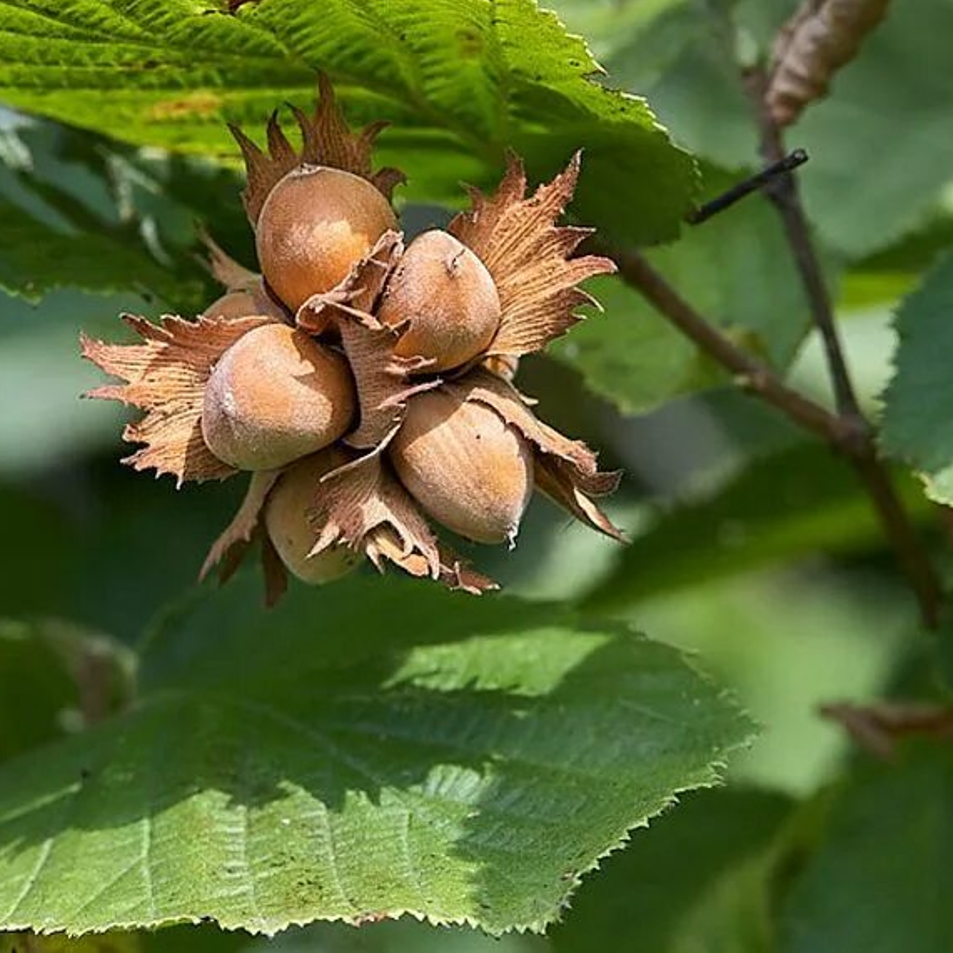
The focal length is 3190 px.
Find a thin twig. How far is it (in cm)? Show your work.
Pixel: (840, 368)
Edge pixels: (745, 77), (930, 623)
Span in pixels = √((930 − 745)² + (623 − 77)²) = 576 px
Real span ≈ 7.6 cm
Distance from the camera = focal length × real span ÷ span in pixels = 3190 × 7.6 ÷ 576 = 42.1 cm
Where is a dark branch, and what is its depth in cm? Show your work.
Pixel: (745, 187)
Edge pixels: (685, 221), (805, 152)
Span in pixels = √((805 − 685)² + (221 − 152)²) = 138 px
Real span ≈ 1.7 cm
Distance from the camera = focal length × real span ÷ span in pixels = 3190 × 1.7 ÷ 138 = 39.3 cm
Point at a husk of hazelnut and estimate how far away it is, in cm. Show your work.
Pixel: (368, 369)
Edge pixels: (132, 464), (588, 254)
Span in pixels = √((588 − 132)² + (464 − 254)²) = 502 px
Real span ≈ 5.4 cm
Distance from the camera = focal length × real span ÷ span in pixels = 3190 × 5.4 ÷ 502 = 34.3 cm
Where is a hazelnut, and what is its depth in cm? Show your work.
Pixel: (463, 464)
Edge pixels: (413, 398), (514, 533)
Span in pixels = √((514 − 413)² + (533 − 398)²) = 169 px
Real span ≈ 1.8 cm
Distance from the camera = focal length × real span ÷ span in pixels = 3190 × 1.8 ÷ 169 = 34.0 cm
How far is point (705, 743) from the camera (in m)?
0.378
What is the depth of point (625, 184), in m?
0.381
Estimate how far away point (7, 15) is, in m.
0.365
